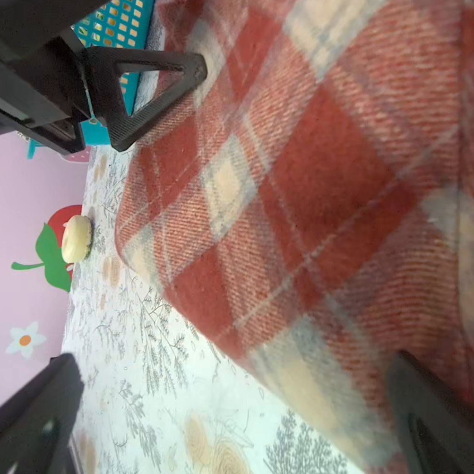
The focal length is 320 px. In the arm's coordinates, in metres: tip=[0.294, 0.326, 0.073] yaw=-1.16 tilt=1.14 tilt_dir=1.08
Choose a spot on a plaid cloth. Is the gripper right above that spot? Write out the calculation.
Plaid cloth: pixel (392, 175)
Where the gripper would land: (310, 359)
Gap right in the picture ≈ 0.043 m
Gap up in the picture ≈ 0.052 m
Picture right, in the arm's axes = (cos(yaw), sin(yaw)) = (cos(-1.16), sin(-1.16)) = (0.399, -0.917)
Picture up, in the arm's axes = (-sin(yaw), cos(yaw)) = (0.917, 0.399)
Move = gap right × picture right + gap up × picture up = 0.043 × (0.399, -0.917) + 0.052 × (0.917, 0.399) = (0.065, -0.019) m
Goal = tip + move = (0.294, 0.326) + (0.065, -0.019) = (0.359, 0.307) m
Distance to move = √(0.065² + (-0.019)²) = 0.068 m
Lined up (within 0.02 m)? 0.068 ≥ 0.02, so no
